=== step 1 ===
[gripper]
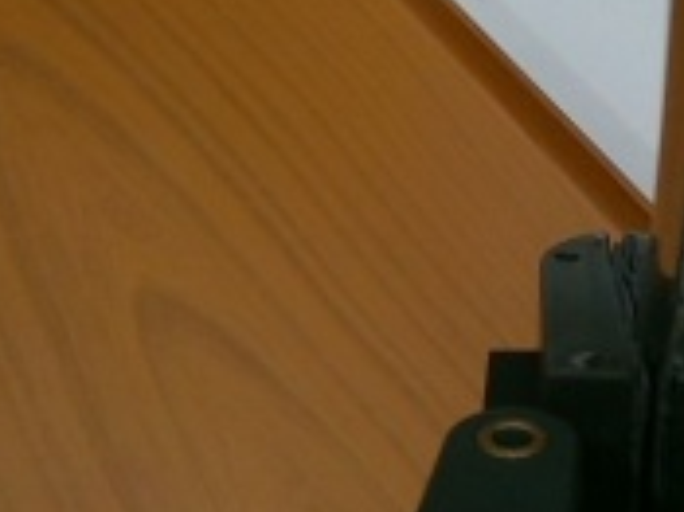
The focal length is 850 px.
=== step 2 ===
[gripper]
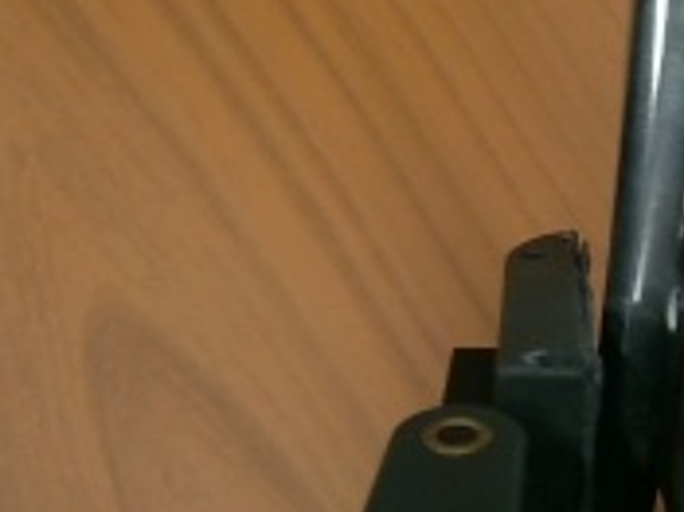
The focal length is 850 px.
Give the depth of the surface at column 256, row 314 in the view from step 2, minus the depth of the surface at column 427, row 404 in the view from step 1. -7.2 cm
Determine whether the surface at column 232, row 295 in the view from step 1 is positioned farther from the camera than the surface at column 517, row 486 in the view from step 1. yes
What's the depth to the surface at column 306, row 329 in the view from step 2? 13.5 cm
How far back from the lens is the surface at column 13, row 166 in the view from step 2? 15.3 cm
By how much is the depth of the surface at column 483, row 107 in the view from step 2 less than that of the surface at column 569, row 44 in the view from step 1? 11.5 cm
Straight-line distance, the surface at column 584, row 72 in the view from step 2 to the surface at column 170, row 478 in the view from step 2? 9.0 cm
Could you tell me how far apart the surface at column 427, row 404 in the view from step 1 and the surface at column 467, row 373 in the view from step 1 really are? 1.2 cm
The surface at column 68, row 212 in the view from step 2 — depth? 14.8 cm
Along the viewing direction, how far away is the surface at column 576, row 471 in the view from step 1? 6.6 cm
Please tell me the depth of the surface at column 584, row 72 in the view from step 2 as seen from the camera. 13.7 cm
